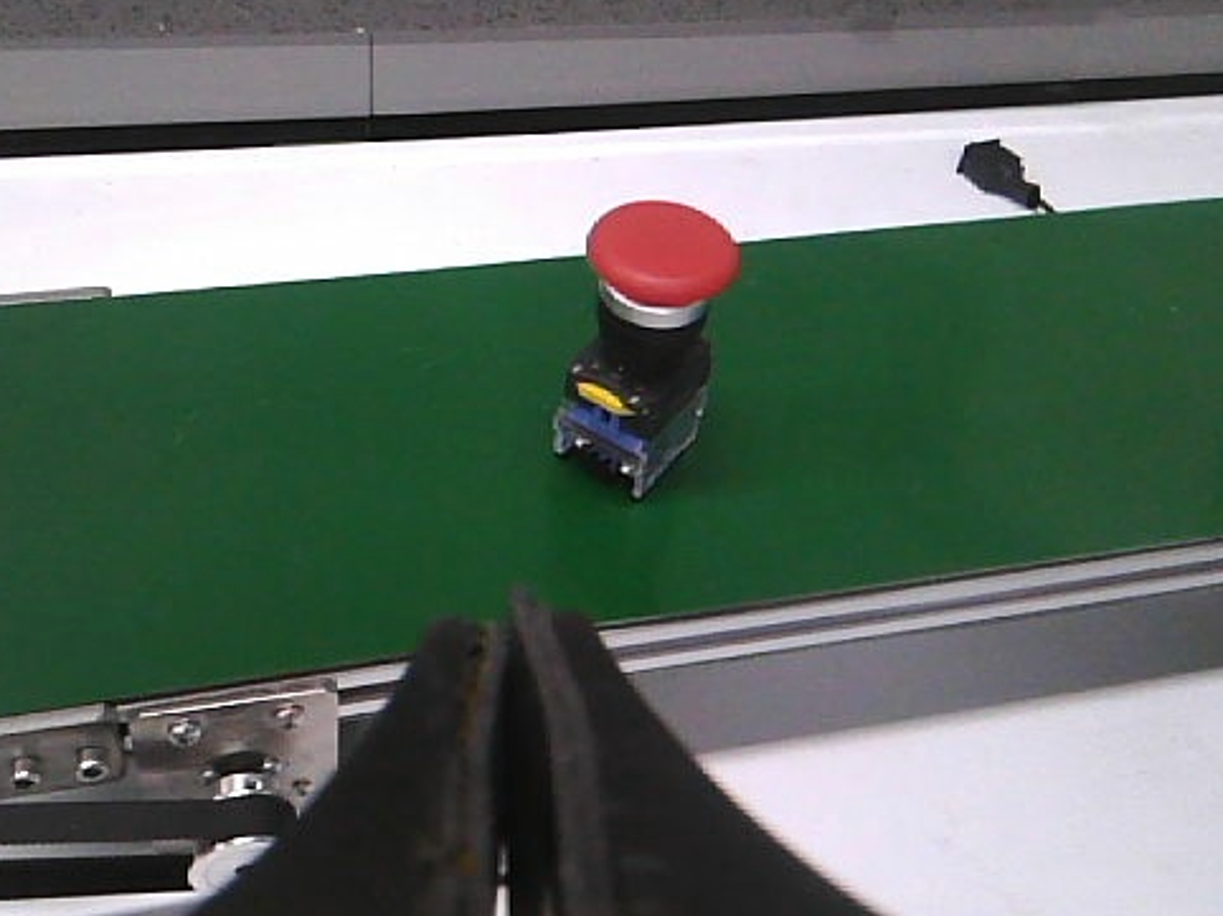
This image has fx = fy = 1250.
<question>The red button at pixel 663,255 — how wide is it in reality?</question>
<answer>4 cm.</answer>
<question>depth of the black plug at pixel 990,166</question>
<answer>60 cm.</answer>
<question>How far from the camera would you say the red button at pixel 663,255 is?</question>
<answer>30 cm.</answer>
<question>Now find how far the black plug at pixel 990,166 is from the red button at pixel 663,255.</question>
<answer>37 cm.</answer>
